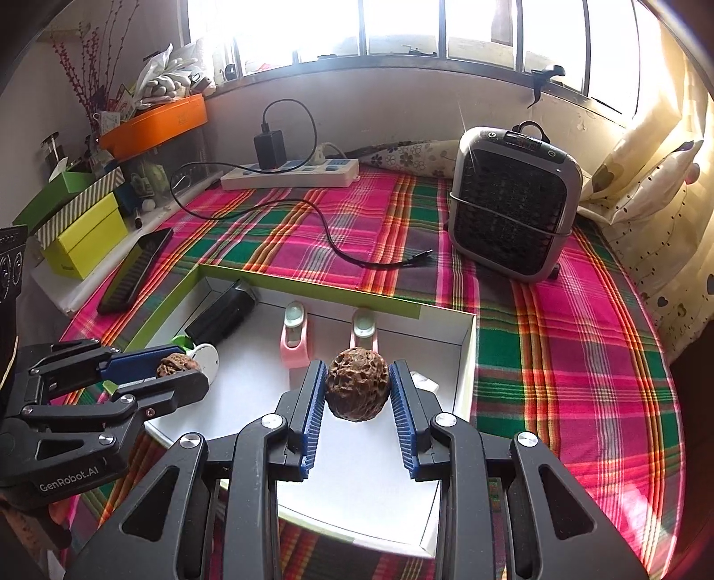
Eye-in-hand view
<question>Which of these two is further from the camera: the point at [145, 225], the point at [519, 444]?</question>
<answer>The point at [145, 225]</answer>
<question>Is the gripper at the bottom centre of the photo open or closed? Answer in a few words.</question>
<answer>Partly closed, around a walnut-like object.</answer>
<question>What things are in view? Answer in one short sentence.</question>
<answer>There are two black grippers, brown walnut-like objects, a shallow white box with small items in it, a plaid cloth, a power strip with a black adapter and cable, a dark grey heater-like device, stacked boxes, an orange container, a curtain and a window.</answer>
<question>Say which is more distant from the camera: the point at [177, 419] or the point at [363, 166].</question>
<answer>The point at [363, 166]</answer>
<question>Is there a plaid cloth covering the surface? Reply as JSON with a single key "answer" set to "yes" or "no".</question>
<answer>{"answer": "yes"}</answer>
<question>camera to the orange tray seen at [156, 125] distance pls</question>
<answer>33.7 centimetres</answer>
